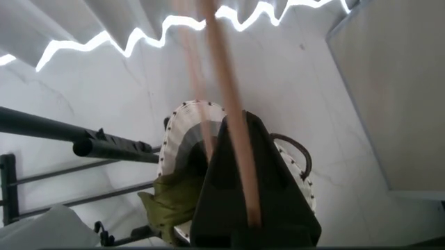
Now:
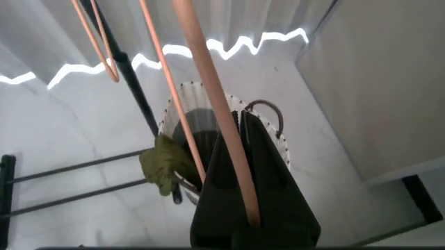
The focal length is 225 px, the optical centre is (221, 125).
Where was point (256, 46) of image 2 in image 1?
[279, 16]
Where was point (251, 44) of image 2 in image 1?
[272, 12]
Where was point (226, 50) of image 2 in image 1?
[241, 21]
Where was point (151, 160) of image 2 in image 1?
[149, 210]
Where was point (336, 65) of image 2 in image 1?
[382, 52]
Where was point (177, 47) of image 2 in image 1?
[181, 18]
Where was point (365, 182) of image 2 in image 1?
[392, 191]
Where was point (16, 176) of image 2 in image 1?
[19, 177]
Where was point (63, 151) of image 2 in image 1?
[62, 150]
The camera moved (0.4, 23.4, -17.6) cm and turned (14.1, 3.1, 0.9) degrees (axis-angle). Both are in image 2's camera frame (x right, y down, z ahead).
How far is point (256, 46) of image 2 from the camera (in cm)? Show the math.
In image 1: (279, 16)
Lens distortion: small
Corrected for the turn = (279, 16) rotated by (-14.1, -3.1, -0.9) degrees = (261, 78)
Disparity in y = 78 − 46 = 32 px
Pixels from centre = 78 − 125 = -47 px
Depth = (focal length × move down − pixels from centre × move ahead) / disparity = (225 × 23.4 − (-47) × (-17.6)) / 32 = (5265 − 827.2) / 32 = 4437.8 / 32 = 138.7 cm
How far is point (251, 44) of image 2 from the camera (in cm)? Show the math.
In image 1: (272, 12)
Lens distortion: small
Corrected for the turn = (272, 12) rotated by (-14.1, -3.1, -0.9) degrees = (254, 75)
Disparity in y = 75 − 44 = 31 px
Pixels from centre = 75 − 125 = -50 px
Depth = (focal length × move down − pixels from centre × move ahead) / disparity = (225 × 23.4 − (-50) × (-17.6)) / 31 = (5265 − 880) / 31 = 4385 / 31 = 141.5 cm
